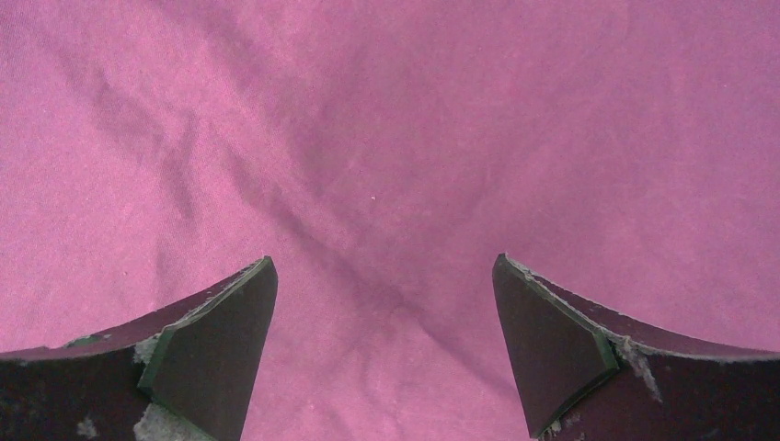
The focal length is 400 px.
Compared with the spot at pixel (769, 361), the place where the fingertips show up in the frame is higher.
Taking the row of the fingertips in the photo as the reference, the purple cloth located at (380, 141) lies above it.
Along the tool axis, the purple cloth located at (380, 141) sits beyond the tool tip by 0.088m.
